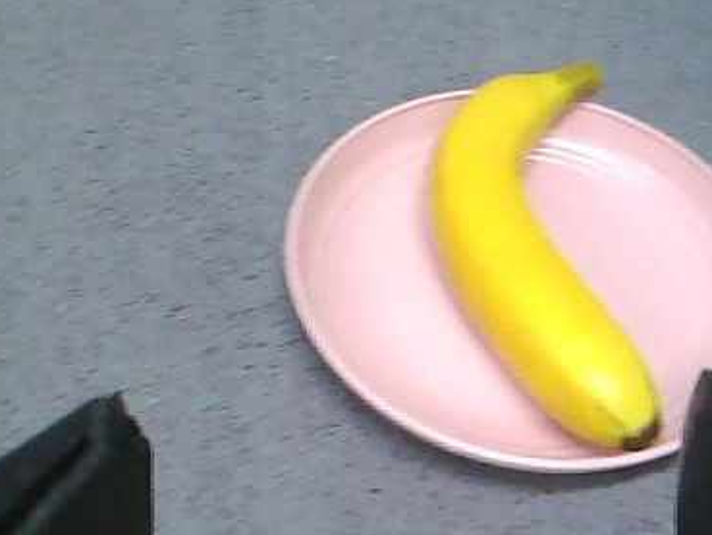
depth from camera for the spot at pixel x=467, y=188 about 0.37 meters
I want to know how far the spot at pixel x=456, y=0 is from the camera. about 0.53 meters
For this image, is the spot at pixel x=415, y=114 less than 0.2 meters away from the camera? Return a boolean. false
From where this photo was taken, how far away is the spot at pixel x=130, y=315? about 0.37 meters
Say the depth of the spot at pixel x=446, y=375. about 0.36 meters
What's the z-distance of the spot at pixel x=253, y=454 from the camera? about 0.34 meters
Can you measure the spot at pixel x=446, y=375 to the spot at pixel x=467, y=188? about 0.07 meters
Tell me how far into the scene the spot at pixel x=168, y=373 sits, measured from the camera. about 0.36 meters
